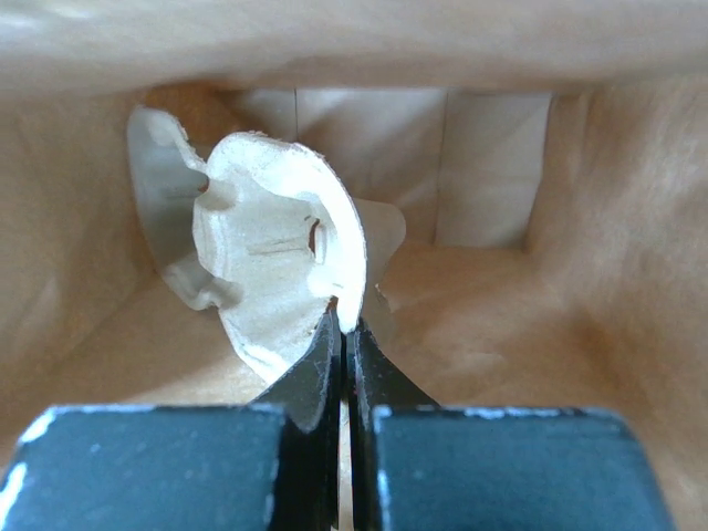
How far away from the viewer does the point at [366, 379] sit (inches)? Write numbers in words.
Four inches.
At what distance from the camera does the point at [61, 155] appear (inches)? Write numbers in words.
Eight inches.
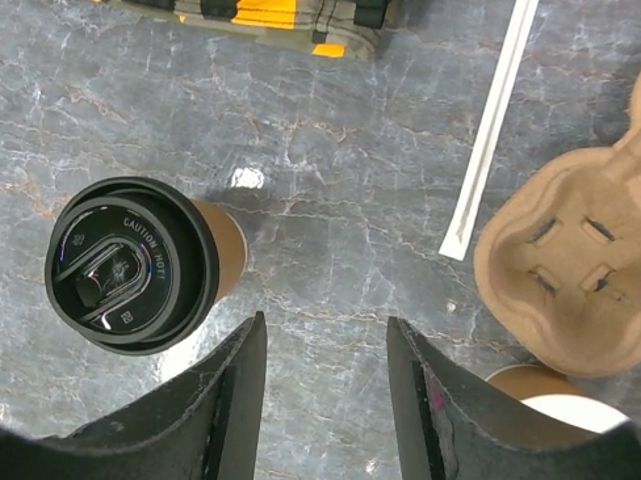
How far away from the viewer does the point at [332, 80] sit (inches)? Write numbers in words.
Thirteen inches.
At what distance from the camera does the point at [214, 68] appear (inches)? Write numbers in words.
Thirteen inches.
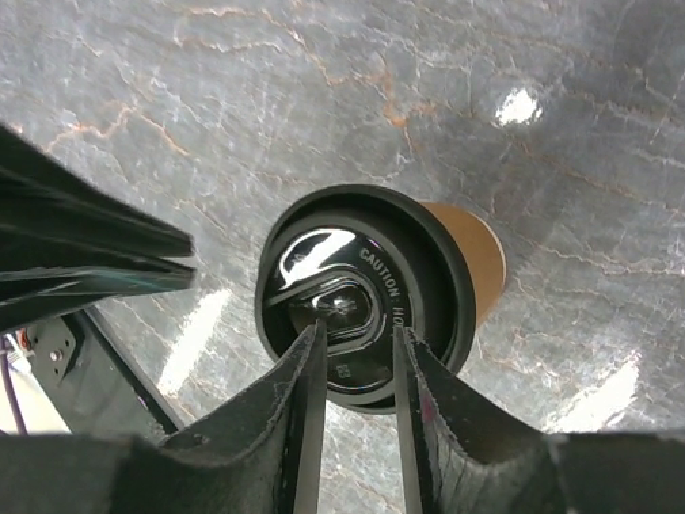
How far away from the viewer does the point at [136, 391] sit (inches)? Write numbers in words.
Eighteen inches.
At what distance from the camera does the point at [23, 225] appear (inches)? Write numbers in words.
Six inches.
